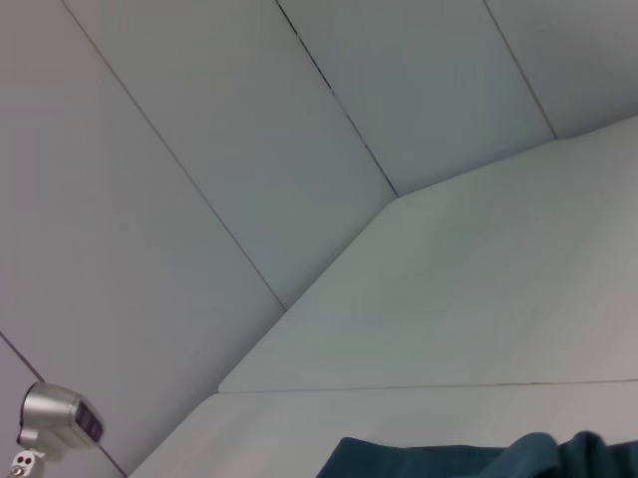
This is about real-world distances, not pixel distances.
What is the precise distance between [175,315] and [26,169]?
1.044 feet

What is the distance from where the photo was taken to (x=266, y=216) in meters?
1.14

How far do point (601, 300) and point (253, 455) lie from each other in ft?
1.38

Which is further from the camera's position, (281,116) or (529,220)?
(281,116)

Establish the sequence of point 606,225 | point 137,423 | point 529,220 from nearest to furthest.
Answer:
1. point 606,225
2. point 529,220
3. point 137,423

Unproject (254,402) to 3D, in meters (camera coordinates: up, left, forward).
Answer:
(-0.225, 0.097, 0.843)

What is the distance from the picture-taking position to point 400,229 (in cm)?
111.9

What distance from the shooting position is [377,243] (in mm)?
1132

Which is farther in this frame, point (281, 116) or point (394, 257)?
point (281, 116)

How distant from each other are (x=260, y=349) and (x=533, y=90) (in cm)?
61.9

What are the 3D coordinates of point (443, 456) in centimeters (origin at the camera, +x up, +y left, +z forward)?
(-17.9, -9.9, 50.7)

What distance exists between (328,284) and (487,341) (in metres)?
0.50

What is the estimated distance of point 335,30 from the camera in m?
1.14

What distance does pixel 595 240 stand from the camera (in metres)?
0.66

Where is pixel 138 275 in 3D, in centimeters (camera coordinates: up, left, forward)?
(-5.4, 30.0, 97.5)

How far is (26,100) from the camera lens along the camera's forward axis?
0.89 m

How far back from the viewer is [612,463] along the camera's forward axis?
38.3 centimetres

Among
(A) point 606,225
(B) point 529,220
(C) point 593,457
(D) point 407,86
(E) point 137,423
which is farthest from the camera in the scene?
(D) point 407,86

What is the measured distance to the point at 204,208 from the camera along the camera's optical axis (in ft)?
3.50

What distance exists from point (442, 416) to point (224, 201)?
25.66 inches

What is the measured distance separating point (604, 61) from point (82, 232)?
0.82 metres

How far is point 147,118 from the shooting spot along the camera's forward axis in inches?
39.71

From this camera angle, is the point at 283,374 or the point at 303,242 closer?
the point at 283,374
